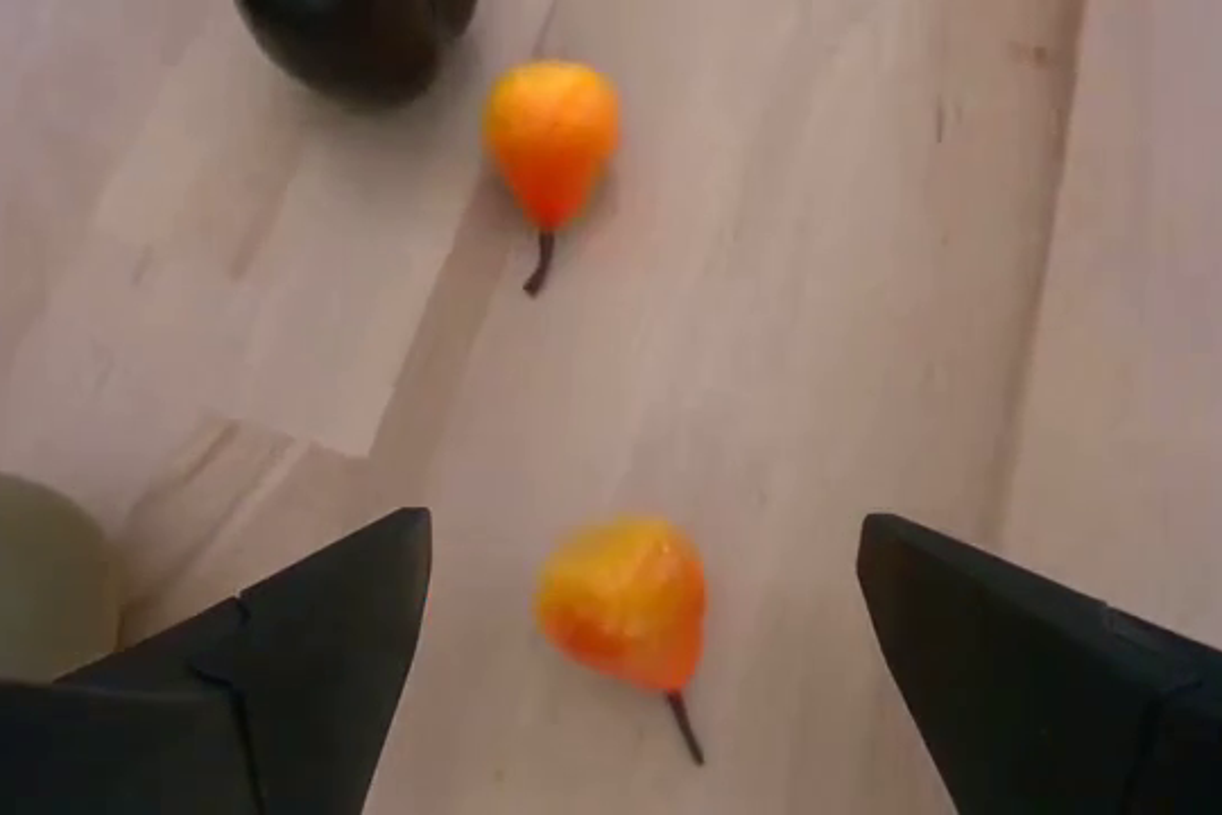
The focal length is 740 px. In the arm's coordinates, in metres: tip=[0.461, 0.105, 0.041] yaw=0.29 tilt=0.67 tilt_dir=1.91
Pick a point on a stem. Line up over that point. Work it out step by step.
Stem: pixel (673, 698)
Going straight down, the gripper lands at: (653, 559)
Offset right in the image ≈ 0.005 m
Offset up in the image ≈ -0.025 m
Image right, in the arm's axes = (cos(yaw), sin(yaw)) = (cos(0.29), sin(0.29)) = (0.958, 0.286)
Image up, in the arm's axes = (-sin(yaw), cos(yaw)) = (-0.286, 0.958)
Move = offset right × image right + offset up × image up = 0.005 × (0.958, 0.286) + (-0.025) × (-0.286, 0.958) = (0.012, -0.023) m
Goal = tip + move = (0.461, 0.105) + (0.012, -0.023) = (0.473, 0.082) m
Length of the move = √(0.012² + (-0.023)²) = 0.026 m
Lined up to begin with (within 0.02 m)? 0.026 ≥ 0.02, so no
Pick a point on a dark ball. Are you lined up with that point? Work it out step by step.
Dark ball: pixel (360, 46)
Going straight down, the gripper lands at: (653, 559)
Offset right in the image ≈ -0.063 m
Offset up in the image ≈ 0.112 m
Image right, in the arm's axes = (cos(yaw), sin(yaw)) = (cos(0.29), sin(0.29)) = (0.958, 0.286)
Image up, in the arm's axes = (-sin(yaw), cos(yaw)) = (-0.286, 0.958)
Move = offset right × image right + offset up × image up = -0.063 × (0.958, 0.286) + 0.112 × (-0.286, 0.958) = (-0.092, 0.089) m
Goal = tip + move = (0.461, 0.105) + (-0.092, 0.089) = (0.369, 0.194) m
Length of the move = √((-0.092)² + 0.089²) = 0.128 m
Lined up (within 0.02 m)? 0.128 ≥ 0.02, so no
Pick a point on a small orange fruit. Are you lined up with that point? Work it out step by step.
Small orange fruit: pixel (553, 112)
Going straight down, the gripper lands at: (653, 559)
Offset right in the image ≈ -0.020 m
Offset up in the image ≈ 0.095 m
Image right, in the arm's axes = (cos(yaw), sin(yaw)) = (cos(0.29), sin(0.29)) = (0.958, 0.286)
Image up, in the arm's axes = (-sin(yaw), cos(yaw)) = (-0.286, 0.958)
Move = offset right × image right + offset up × image up = -0.020 × (0.958, 0.286) + 0.095 × (-0.286, 0.958) = (-0.046, 0.085) m
Goal = tip + move = (0.461, 0.105) + (-0.046, 0.085) = (0.415, 0.190) m
Length of the move = √((-0.046)² + 0.085²) = 0.097 m
Lined up (within 0.02 m)? 0.097 ≥ 0.02, so no
